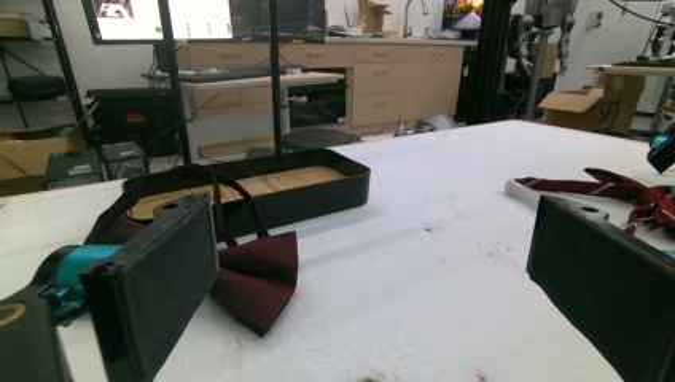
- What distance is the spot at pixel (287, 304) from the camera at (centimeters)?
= 19.4
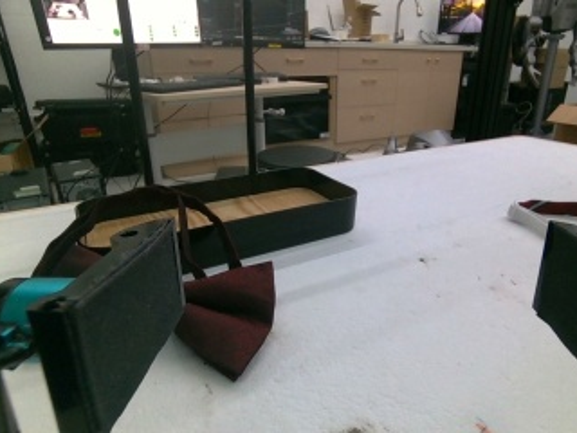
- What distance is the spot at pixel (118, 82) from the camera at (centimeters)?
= 161.3
